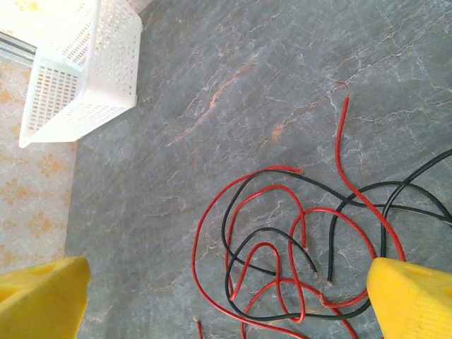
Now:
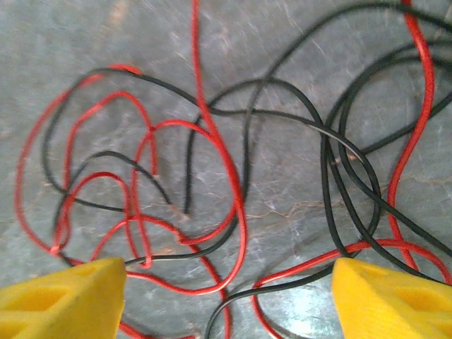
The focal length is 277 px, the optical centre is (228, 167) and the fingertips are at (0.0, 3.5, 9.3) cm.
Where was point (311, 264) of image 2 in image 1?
out of view
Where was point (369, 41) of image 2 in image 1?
out of view
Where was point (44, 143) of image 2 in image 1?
[214, 217]
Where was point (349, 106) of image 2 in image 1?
out of view
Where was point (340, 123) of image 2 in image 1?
out of view
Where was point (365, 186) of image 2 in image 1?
out of view
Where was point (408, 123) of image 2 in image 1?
out of view
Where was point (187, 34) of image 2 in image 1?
[330, 148]
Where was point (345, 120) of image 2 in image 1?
out of view
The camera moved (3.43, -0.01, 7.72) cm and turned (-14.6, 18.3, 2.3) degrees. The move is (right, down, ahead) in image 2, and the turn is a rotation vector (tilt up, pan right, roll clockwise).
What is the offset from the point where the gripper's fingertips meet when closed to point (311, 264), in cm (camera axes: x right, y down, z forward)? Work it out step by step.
Match in image 1: out of view, so can't triangulate
Depth by eye ≈ 13.3 cm
Right of the camera = (x − centre x) × depth ÷ focal length = (311 − 228) × 13.3 ÷ 277 = 4.0 cm
Down from the camera = (y − centre y) × depth ÷ focal length = (264 − 167) × 13.3 ÷ 277 = 4.7 cm
Offset = (right, down, depth) − fingertips = (4.0, 4.7, 13.3) − (0.0, 3.5, 9.3) = (4.0, 1.2, 4.0) cm
Would closing now pinch that exact spot? no
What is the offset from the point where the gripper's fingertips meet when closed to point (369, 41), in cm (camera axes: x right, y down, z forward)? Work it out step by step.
Match in image 1: out of view, so can't triangulate
Depth by eye ≈ 13.2 cm
Right of the camera = (x − centre x) × depth ÷ focal length = (369 − 228) × 13.2 ÷ 277 = 6.7 cm
Down from the camera = (y − centre y) × depth ÷ focal length = (41 − 167) × 13.2 ÷ 277 = -6.0 cm
Offset = (right, down, depth) − fingertips = (6.7, -6.0, 13.2) − (0.0, 3.5, 9.3) = (6.7, -9.5, 3.9) cm
Would closing now pinch that exact spot? no
